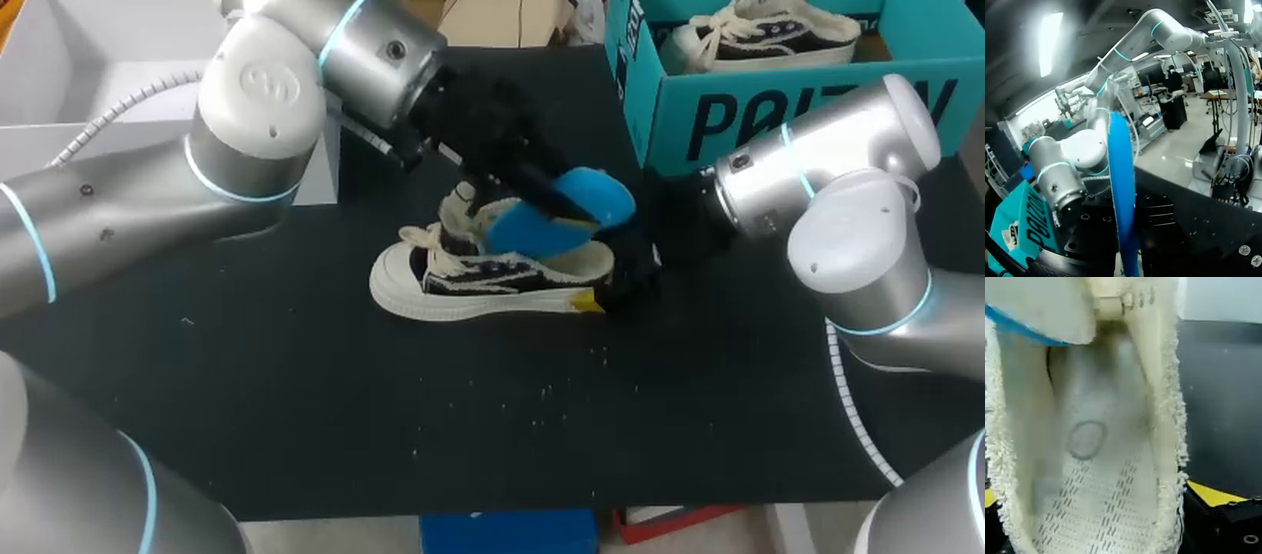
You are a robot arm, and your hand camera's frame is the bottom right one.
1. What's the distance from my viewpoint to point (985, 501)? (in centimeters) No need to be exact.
8 cm
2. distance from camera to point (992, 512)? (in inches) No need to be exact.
3 in
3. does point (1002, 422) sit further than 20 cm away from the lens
No
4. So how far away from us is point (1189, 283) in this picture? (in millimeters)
301 mm
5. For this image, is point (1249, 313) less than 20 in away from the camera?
Yes
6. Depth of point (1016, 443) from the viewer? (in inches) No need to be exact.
4 in
